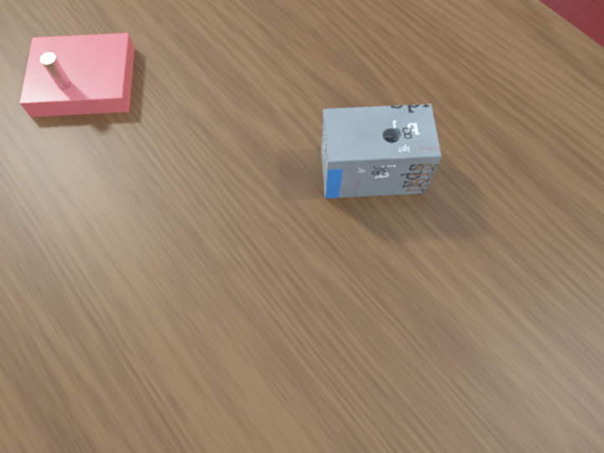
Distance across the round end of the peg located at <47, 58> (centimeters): 1.0 cm
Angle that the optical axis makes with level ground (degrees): 66°
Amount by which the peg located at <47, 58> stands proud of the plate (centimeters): 2.8 cm
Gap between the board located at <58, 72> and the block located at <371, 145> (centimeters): 15.5 cm
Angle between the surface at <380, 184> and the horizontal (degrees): 90°
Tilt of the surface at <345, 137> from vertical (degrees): 90°
